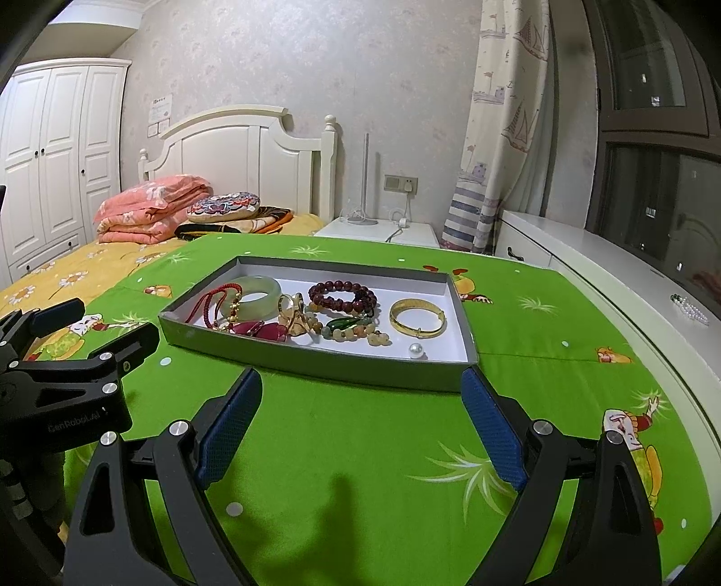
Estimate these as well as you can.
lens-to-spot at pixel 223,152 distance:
135.0 cm
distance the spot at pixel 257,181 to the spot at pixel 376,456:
159.7 cm
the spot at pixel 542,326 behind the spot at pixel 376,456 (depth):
13.7 cm
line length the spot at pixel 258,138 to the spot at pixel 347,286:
141.2 cm
